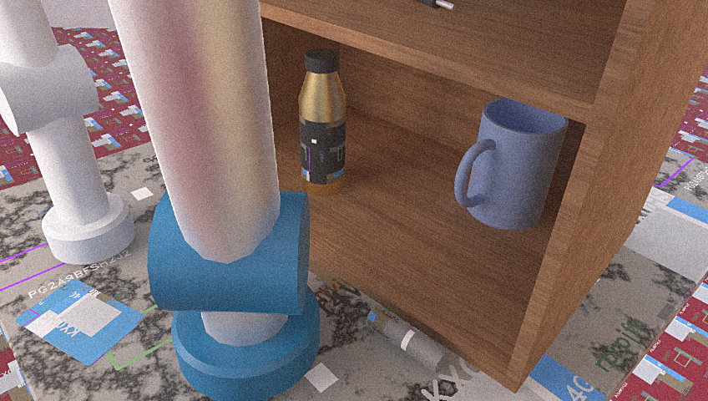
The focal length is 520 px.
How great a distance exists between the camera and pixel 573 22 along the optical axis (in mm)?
344

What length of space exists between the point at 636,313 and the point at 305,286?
0.278 m

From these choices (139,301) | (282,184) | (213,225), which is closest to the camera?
(213,225)

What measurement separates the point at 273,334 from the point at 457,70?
0.685 ft

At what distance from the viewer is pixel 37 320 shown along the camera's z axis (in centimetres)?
40.1

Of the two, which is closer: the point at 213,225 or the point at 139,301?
the point at 213,225

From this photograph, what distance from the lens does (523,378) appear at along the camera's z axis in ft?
1.182

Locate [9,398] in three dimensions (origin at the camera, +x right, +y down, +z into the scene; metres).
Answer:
(-0.672, 0.385, 1.005)

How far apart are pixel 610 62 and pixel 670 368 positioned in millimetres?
1126

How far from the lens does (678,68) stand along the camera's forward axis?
1.039 feet

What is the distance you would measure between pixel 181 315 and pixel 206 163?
0.540ft

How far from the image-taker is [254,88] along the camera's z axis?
0.235m

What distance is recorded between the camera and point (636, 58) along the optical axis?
0.730 feet

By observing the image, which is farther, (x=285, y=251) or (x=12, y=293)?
(x=12, y=293)

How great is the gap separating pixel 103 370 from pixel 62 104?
196 millimetres

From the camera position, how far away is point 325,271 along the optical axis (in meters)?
0.455

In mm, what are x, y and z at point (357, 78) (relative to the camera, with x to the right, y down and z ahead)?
(5, -160, 674)

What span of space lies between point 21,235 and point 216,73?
380mm

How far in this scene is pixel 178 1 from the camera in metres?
0.190

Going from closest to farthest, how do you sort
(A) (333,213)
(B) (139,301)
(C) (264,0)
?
(C) (264,0), (B) (139,301), (A) (333,213)

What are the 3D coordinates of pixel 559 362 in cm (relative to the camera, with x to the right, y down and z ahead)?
(15.3, 12.0, 38.3)

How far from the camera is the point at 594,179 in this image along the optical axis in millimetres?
262
